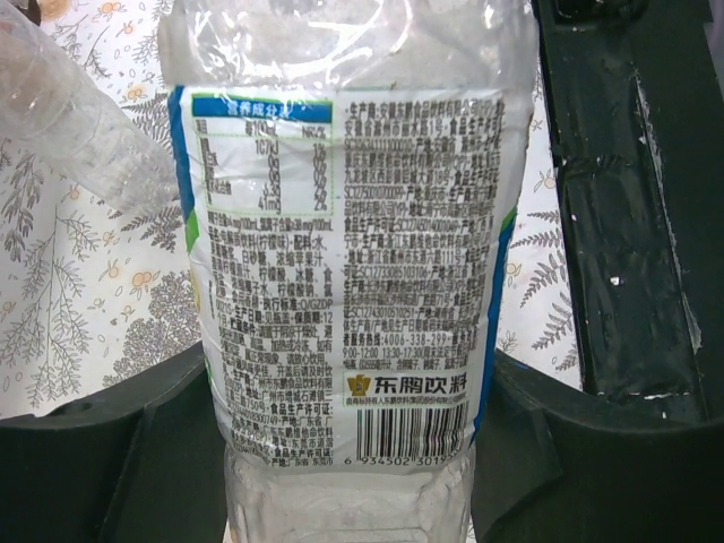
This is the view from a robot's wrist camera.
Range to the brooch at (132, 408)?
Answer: I can't spot any brooch.
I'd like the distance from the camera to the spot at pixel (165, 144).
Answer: About 38.5 cm from the camera.
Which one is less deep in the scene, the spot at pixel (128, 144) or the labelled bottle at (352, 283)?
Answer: the labelled bottle at (352, 283)
